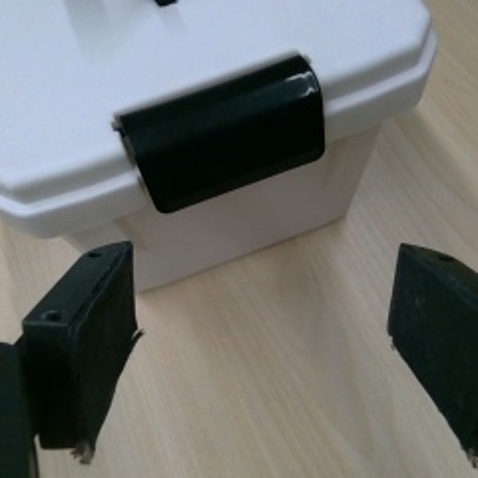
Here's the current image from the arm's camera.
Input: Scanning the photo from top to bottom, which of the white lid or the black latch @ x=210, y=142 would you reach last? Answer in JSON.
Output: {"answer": "the black latch"}
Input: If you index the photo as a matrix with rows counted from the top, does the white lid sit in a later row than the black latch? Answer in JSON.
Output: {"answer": "no"}
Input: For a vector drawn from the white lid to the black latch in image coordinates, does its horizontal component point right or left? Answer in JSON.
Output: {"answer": "right"}
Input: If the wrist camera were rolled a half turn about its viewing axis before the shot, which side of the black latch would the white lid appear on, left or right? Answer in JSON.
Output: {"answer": "right"}
